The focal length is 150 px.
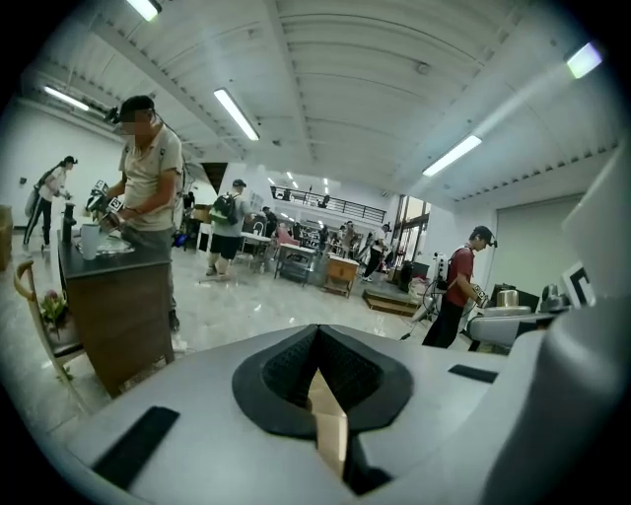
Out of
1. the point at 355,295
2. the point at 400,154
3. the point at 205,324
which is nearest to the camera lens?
the point at 205,324

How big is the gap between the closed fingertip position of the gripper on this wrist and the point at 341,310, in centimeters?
235.9

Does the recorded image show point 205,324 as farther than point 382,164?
No

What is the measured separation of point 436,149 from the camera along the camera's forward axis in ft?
5.21

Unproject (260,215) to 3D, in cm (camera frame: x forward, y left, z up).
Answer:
(329.6, 128.4, 83.2)

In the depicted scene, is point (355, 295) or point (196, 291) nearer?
point (196, 291)

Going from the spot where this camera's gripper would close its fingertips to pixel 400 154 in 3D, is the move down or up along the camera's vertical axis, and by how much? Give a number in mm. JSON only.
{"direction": "up", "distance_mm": 1696}

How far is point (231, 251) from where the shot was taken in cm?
210.2

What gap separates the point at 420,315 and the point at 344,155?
2.94m

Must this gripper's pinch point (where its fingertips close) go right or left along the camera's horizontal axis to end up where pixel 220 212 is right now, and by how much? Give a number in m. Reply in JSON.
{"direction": "left", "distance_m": 1.347}

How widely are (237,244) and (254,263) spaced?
3.550 feet

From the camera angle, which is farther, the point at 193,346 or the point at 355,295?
the point at 355,295

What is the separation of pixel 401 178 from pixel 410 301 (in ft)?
8.76

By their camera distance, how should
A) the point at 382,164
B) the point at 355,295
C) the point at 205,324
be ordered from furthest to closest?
the point at 355,295 > the point at 382,164 > the point at 205,324

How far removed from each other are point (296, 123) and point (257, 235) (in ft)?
7.53

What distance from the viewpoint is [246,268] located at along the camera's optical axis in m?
3.03

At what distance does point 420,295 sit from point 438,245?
166.3 cm

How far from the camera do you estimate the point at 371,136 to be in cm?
189.2

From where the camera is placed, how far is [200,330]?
1008 millimetres

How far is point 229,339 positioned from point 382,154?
10.946 feet

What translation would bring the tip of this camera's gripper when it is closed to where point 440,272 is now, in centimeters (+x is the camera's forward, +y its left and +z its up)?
(110.4, -121.9, -16.0)

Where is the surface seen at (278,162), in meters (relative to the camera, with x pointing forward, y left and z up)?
(3.140, 0.879, 2.094)

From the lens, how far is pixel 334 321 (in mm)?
1863

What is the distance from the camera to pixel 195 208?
10.227 feet

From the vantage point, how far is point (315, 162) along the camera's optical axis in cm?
307.7

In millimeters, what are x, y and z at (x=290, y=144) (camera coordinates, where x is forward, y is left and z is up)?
(2619, 519, 2168)

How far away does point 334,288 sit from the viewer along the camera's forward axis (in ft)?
9.70
